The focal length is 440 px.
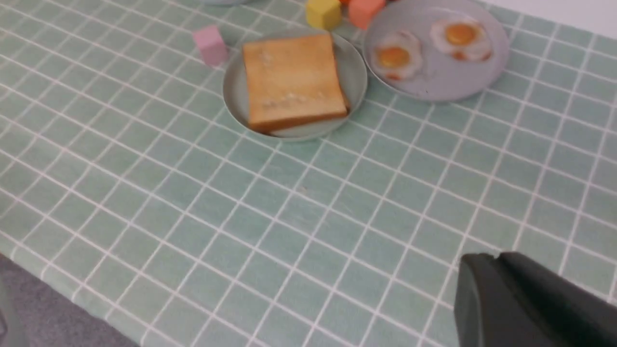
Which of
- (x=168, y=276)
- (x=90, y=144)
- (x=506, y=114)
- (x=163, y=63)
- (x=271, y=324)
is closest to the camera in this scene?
(x=271, y=324)

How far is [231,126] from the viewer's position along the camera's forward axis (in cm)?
56.8

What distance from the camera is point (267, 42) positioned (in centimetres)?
55.4

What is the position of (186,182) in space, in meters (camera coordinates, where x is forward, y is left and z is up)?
(0.533, 0.160, -0.002)

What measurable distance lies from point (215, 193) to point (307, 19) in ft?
0.990

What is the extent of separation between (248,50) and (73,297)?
349 millimetres

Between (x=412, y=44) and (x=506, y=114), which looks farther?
(x=412, y=44)

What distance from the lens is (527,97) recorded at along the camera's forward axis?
545 mm

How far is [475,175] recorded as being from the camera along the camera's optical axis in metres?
0.500

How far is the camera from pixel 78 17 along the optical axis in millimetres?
711

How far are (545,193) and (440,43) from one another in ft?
0.799

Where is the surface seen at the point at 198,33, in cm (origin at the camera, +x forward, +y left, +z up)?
(60.0, 16.3, 20.2)

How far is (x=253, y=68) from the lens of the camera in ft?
1.776

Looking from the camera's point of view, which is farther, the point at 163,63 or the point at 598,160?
the point at 163,63

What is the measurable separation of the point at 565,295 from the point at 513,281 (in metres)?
0.010

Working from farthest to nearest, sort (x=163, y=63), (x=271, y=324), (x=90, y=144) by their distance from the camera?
(x=163, y=63), (x=90, y=144), (x=271, y=324)

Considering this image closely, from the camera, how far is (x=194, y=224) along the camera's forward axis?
1.657 feet

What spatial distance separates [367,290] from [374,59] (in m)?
0.308

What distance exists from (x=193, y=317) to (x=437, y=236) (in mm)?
269

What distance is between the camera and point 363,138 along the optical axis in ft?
1.768

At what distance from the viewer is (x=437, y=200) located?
48.8 cm

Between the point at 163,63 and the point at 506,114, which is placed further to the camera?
the point at 163,63

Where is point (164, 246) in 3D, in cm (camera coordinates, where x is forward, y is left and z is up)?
(49.5, 17.4, -7.3)
